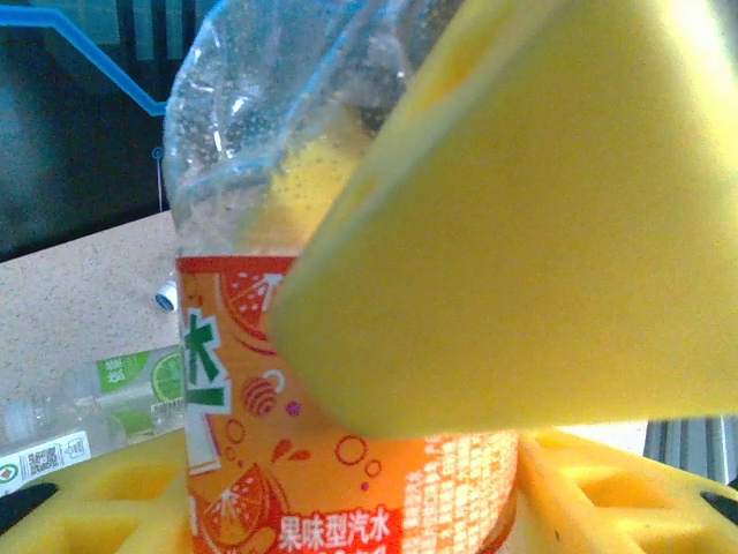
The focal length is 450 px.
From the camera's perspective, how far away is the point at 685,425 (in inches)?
22.06

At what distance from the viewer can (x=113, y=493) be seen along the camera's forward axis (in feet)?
0.220

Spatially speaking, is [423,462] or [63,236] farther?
[63,236]

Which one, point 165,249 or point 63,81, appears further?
point 165,249

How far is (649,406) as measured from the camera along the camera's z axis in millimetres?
33

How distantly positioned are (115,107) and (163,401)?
0.389 metres

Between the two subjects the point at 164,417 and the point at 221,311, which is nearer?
the point at 221,311

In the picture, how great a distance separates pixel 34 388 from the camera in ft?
1.321

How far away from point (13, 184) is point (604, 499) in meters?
0.624

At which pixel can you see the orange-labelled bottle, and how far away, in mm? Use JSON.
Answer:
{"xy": [290, 462], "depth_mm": 53}

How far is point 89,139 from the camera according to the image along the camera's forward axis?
543 mm

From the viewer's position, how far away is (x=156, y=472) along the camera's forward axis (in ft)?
0.232

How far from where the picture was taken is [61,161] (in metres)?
0.528

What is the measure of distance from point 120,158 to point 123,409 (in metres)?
0.373

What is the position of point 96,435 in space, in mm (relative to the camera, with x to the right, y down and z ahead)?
(-202, 118, 329)

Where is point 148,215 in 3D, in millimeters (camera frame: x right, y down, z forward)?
(-331, -92, 670)

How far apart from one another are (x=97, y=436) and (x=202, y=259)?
1.152 feet

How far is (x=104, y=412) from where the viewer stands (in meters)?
0.349
